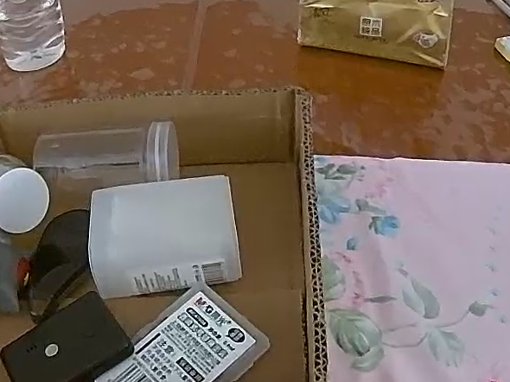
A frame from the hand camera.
<question>Suppose a robot drags the white container at x=157, y=237 a little to the left. Relative to the image, is that toward the centre or away from the centre?
A) toward the centre B) away from the centre</question>
<answer>B</answer>
<question>If the camera pans right, does the white container at x=157, y=237 leave the frame later or earlier than whatever is at the centre right now?
A) later B) earlier</question>
<answer>B</answer>
